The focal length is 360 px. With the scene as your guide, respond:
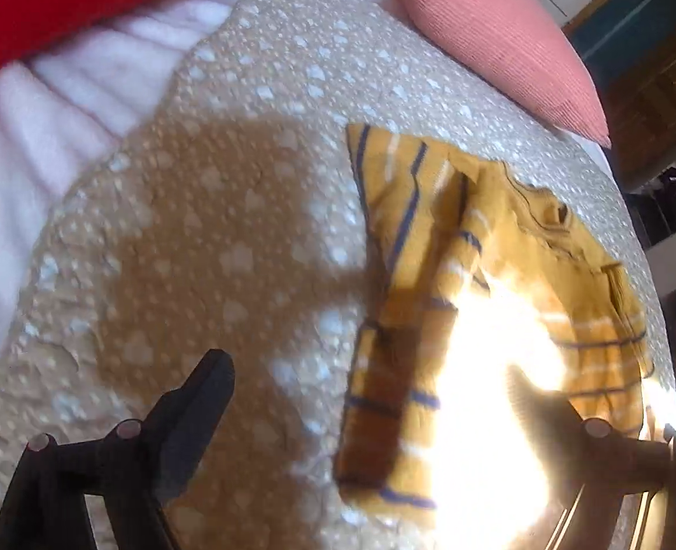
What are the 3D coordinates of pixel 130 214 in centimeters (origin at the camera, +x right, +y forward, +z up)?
(-10.0, 14.9, 2.7)

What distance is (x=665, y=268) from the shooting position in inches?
49.33

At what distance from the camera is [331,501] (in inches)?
5.60

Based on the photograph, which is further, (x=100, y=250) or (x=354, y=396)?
(x=354, y=396)

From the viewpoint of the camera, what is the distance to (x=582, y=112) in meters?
0.41

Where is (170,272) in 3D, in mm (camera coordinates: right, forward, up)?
(-76, 150, 0)

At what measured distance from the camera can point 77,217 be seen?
134 millimetres

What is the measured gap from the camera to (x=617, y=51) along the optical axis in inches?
75.64

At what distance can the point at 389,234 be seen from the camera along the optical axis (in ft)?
0.62

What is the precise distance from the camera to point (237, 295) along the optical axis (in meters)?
0.16

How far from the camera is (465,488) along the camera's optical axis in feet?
0.57

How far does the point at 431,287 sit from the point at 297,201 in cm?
9.2

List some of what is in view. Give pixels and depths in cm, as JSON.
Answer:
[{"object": "yellow striped sweater", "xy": [425, 307], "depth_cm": 15.8}, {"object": "beige quilt", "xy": [203, 237], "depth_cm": 16.5}, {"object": "pink cushion", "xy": [495, 38], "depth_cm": 35.8}]

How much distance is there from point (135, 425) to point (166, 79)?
8.41 inches

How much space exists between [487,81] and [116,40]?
490mm

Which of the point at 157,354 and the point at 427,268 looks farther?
the point at 427,268

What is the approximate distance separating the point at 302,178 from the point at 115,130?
11.8 centimetres

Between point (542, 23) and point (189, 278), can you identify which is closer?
point (189, 278)
